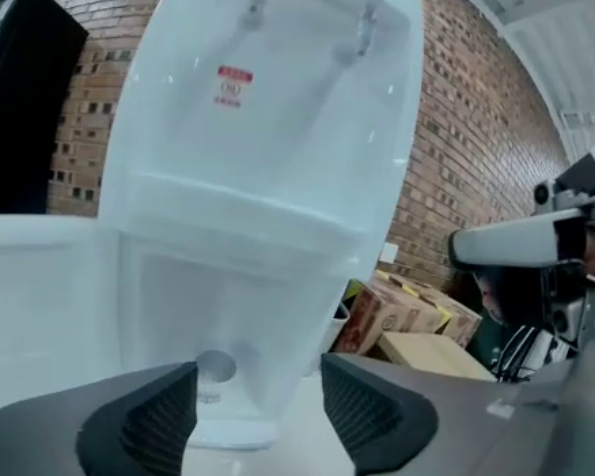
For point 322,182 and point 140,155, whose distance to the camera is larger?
Point 322,182.
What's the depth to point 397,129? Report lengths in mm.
204 mm.
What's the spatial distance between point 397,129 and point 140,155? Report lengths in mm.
248 mm.
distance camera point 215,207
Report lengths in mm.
155 mm.
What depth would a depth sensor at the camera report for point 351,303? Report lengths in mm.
563 mm.
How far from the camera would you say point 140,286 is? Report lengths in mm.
158 mm.
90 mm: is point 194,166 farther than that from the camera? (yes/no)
Yes.
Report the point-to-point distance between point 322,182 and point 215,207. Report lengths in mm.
101 mm.
